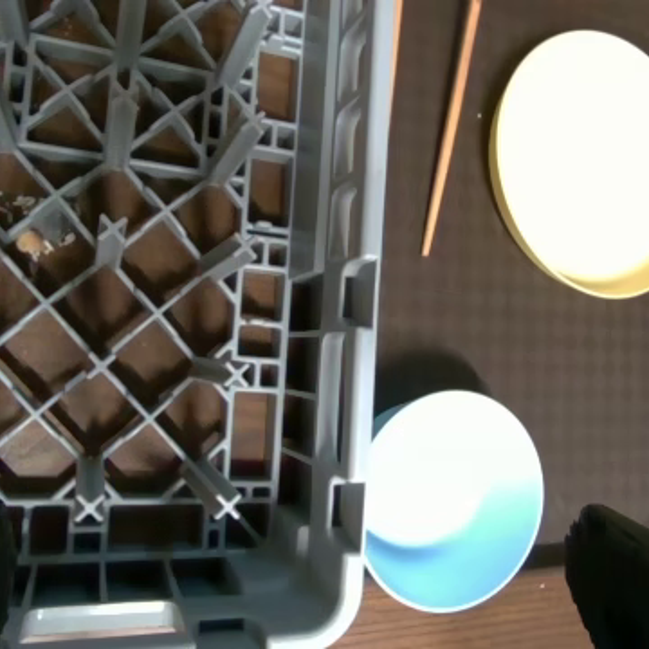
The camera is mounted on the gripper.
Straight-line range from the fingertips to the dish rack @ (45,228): 25 centimetres.
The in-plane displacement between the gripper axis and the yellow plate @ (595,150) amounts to 22 centimetres to the right and 0 centimetres up.
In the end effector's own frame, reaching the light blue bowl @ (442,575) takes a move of 9 centimetres to the right, 20 centimetres down and 17 centimetres forward.
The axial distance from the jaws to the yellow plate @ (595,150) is 36 centimetres.
